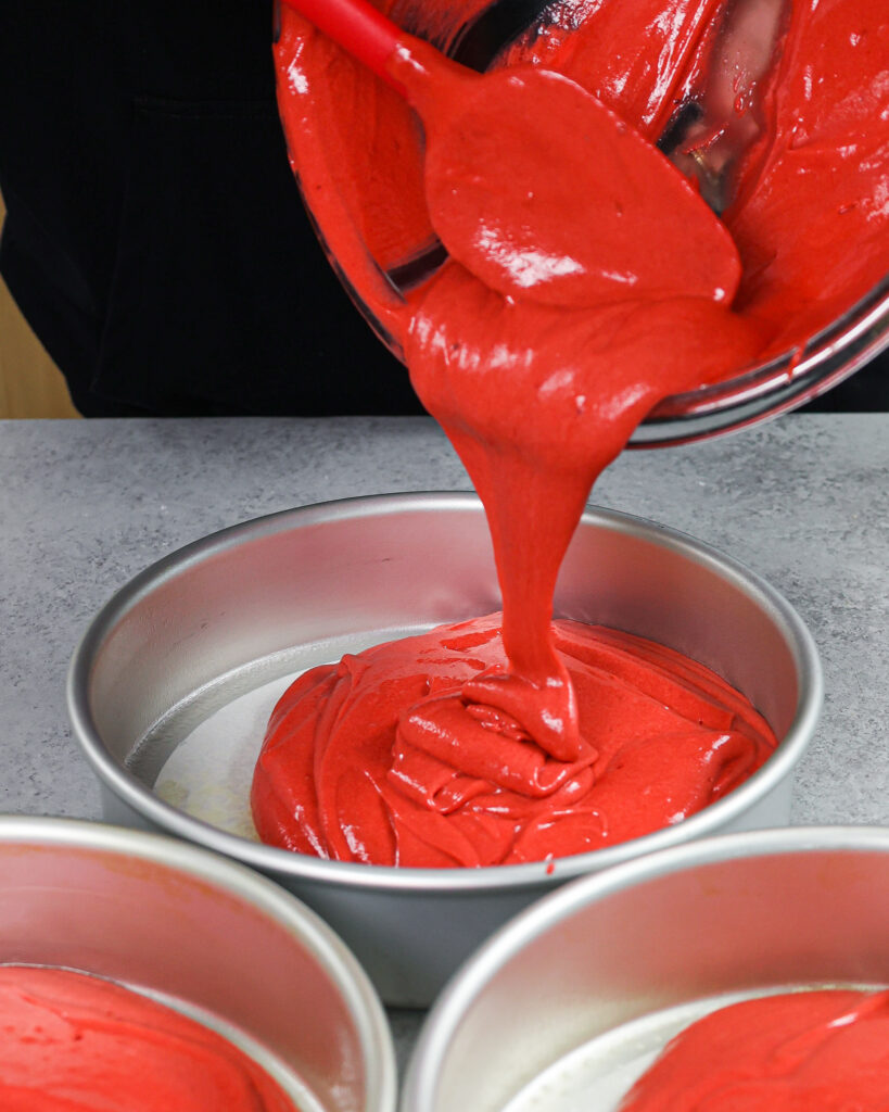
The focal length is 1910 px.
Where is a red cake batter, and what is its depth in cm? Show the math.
Pixel: (483, 767)
Endpoints: (256, 771), (767, 731)
Apparent span = √((767 - 256)² + (771 - 731)²) = 513 px
Real span ≈ 13.4 cm
Distance from the camera = focal length × real span / apparent span = 1910 × 13.4 / 513 = 49.9 cm
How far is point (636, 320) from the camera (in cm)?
45.3
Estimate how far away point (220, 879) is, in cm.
41.2
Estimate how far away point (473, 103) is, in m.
0.46
